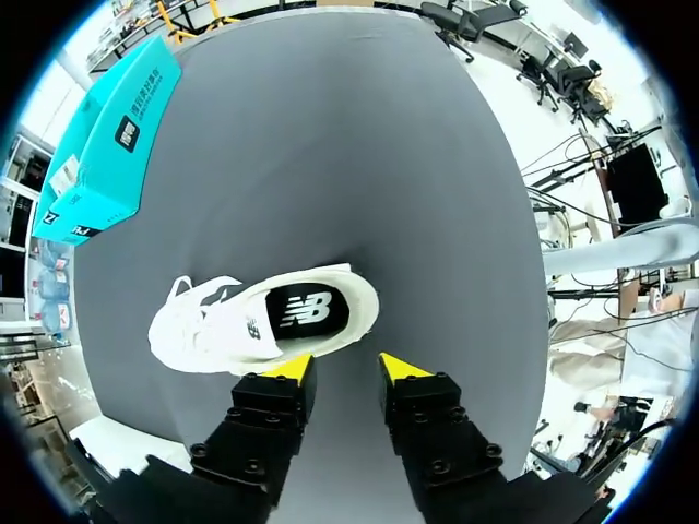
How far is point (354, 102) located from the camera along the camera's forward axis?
11.98 inches

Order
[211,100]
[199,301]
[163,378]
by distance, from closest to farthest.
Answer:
[199,301] → [163,378] → [211,100]

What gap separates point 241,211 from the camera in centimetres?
27.6

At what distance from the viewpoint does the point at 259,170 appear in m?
0.283

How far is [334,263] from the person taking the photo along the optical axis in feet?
0.910

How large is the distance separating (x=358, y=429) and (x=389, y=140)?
0.413 meters

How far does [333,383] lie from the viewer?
0.263 meters

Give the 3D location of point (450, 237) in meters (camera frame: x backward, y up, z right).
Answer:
(-0.291, 0.042, 0.141)

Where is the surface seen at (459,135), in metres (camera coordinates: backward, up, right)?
(-0.312, 0.224, 0.190)

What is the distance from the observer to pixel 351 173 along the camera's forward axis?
0.953 ft

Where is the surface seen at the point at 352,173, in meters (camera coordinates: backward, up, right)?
(-0.291, 0.127, 0.007)

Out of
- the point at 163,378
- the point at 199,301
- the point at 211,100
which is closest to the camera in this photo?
the point at 199,301

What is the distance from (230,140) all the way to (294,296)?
10.41 inches

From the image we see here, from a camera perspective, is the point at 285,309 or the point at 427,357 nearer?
the point at 285,309

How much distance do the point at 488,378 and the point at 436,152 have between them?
35.8cm

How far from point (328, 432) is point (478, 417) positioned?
0.240 m

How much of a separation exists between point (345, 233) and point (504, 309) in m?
0.262

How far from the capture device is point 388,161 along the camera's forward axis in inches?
11.65

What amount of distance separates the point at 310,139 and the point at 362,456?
0.469 m

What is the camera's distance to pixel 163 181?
0.271m

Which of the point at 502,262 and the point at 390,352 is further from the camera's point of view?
the point at 502,262

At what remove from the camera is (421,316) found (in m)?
0.278

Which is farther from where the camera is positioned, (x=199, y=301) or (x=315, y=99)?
(x=315, y=99)
